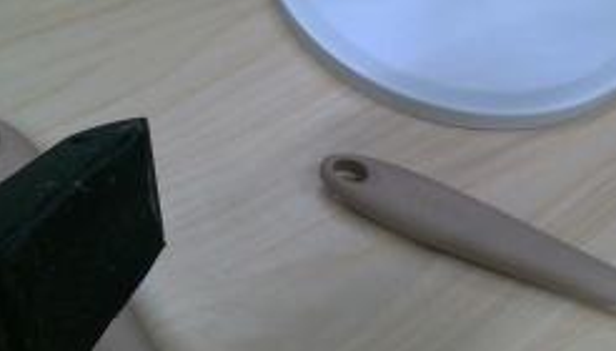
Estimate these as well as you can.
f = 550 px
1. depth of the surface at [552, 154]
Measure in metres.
Looks like 0.224 metres.
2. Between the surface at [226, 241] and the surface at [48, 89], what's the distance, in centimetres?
10.2 centimetres or so.
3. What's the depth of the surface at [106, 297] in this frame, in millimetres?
Somewhere near 83 millimetres.
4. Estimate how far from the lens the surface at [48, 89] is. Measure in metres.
Roughly 0.239 metres from the viewpoint.
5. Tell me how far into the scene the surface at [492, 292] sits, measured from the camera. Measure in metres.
0.199 metres from the camera.
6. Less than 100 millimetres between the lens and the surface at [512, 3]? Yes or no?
no
